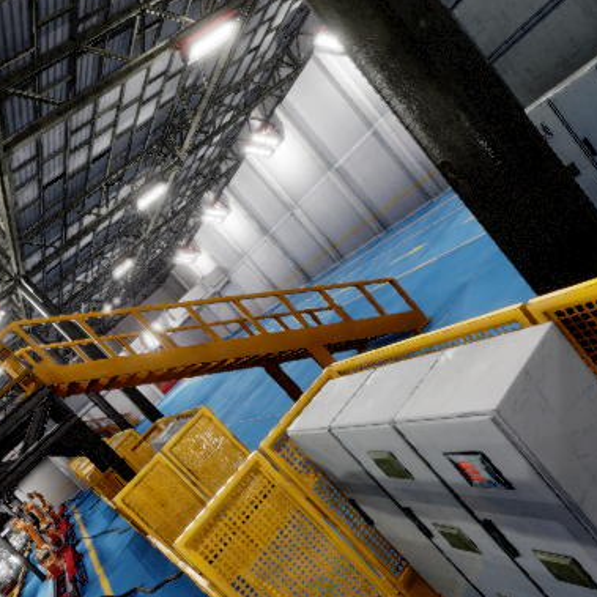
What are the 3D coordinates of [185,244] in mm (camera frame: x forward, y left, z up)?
(41245, 9366, 4124)

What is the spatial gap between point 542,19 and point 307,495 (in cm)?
773

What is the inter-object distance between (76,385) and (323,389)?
630 centimetres

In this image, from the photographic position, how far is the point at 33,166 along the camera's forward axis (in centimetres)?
1347

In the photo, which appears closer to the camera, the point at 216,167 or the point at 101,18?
the point at 101,18

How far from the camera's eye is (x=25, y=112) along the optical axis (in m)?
11.4

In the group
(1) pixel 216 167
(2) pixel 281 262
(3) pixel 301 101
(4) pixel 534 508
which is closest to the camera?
(4) pixel 534 508

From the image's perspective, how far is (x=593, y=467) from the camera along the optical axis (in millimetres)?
2379

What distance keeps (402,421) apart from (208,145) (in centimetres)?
2549

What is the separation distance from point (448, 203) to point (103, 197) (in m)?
13.2

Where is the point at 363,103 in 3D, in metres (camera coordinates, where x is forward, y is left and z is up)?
(22.67, -2.51, 7.86)

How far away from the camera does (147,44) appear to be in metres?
13.6

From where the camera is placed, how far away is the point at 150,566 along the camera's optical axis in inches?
408

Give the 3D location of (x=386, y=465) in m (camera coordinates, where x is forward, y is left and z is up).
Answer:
(3.08, -0.54, -1.05)

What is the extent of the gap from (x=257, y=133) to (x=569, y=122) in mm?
20033

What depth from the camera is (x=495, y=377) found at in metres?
2.43

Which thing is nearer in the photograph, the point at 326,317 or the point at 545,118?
the point at 545,118

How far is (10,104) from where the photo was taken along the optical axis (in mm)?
10715

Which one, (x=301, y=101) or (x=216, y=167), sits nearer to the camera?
(x=301, y=101)

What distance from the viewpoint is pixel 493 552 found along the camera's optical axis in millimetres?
2994

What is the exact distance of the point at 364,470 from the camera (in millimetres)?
3441

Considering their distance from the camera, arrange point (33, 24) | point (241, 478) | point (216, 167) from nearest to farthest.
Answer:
point (241, 478)
point (33, 24)
point (216, 167)

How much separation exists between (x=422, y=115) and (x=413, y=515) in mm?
2616
